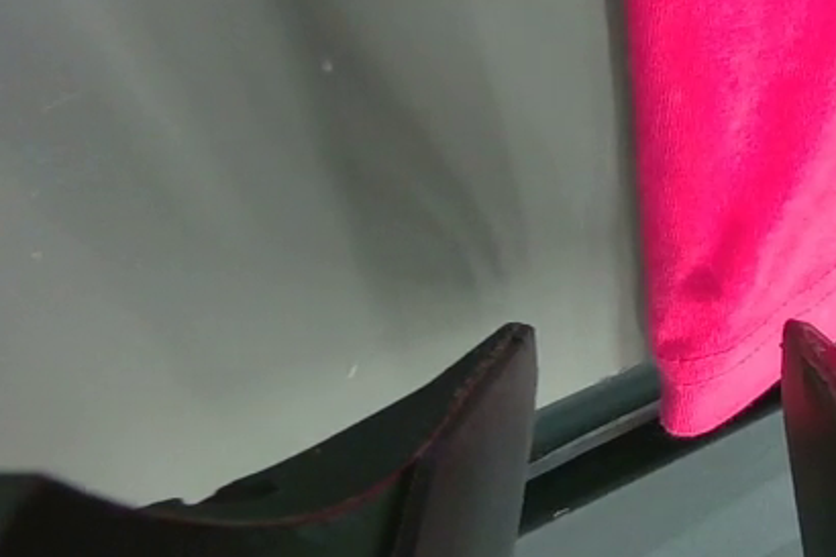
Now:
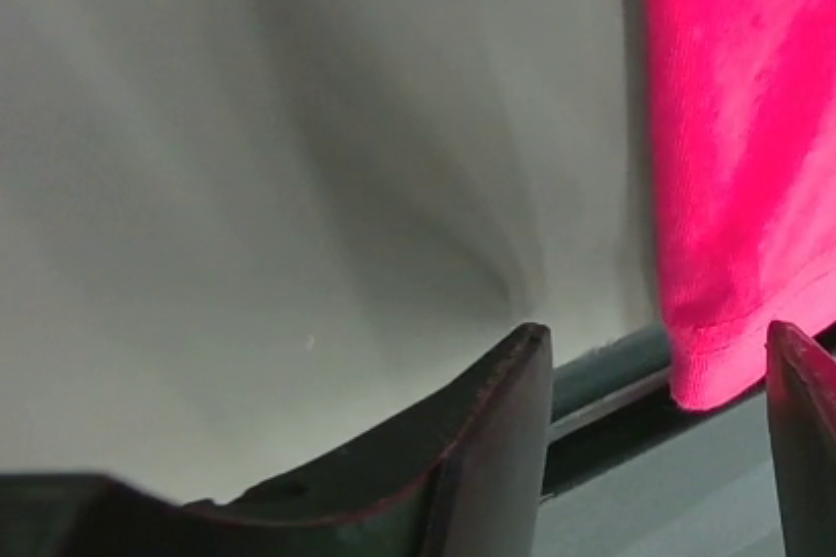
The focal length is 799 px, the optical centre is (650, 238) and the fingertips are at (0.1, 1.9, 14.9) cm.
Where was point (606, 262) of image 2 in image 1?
[598, 300]
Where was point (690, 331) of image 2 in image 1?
[676, 363]
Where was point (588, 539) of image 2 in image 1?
[599, 552]
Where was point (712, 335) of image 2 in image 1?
[698, 368]
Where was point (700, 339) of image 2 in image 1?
[686, 371]
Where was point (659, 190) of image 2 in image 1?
[646, 234]
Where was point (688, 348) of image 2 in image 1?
[675, 379]
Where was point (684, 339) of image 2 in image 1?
[671, 371]
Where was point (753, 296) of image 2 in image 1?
[736, 332]
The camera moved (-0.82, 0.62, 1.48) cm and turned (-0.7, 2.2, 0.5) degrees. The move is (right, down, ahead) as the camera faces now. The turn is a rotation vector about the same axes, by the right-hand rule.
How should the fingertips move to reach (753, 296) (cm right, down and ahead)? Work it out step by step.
Match in image 1: (736, 332)
Lens distortion: small
Corrected for the turn = (736, 332) rotated by (0.7, -2.2, -0.5) degrees = (706, 321)
Shift in x = 706 - 753 = -47 px
Pixels from centre = 706 - 650 = 56 px
Depth = (focal length · move right - pixels from centre · move ahead) / shift = (799 · (-0.82) - 56 · 1.48) / (-47) = (-655.18 - 82.88) / (-47) = -738.06 / (-47) = 15.7 cm
Right of the camera = (x - centre x) · depth / focal length = (753 - 650) · 15.7 / 799 = 2.0 cm
Down from the camera = (y - centre y) · depth / focal length = (296 - 238) · 15.7 / 799 = 1.1 cm
From the fingertips = (right, down, depth) - fingertips = (2.0, 1.1, 15.7) - (0.1, 1.9, 14.9) = (1.9, -0.8, 0.8) cm
Would the fingertips close on that exact spot? maybe
